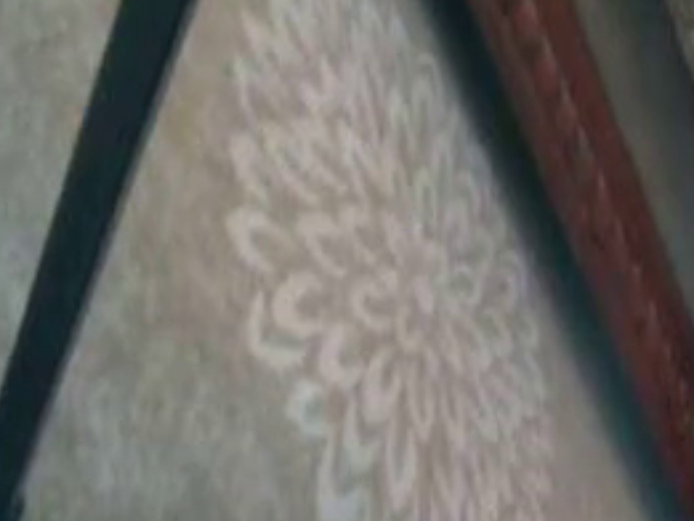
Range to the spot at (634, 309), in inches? approx. 33.2 in
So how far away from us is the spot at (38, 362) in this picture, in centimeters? approx. 33.8 cm
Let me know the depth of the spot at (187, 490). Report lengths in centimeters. approx. 50.5 cm
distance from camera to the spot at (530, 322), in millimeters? approx. 897 mm
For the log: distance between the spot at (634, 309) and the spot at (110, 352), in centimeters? approx. 53.9 cm
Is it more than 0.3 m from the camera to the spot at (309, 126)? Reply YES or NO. YES
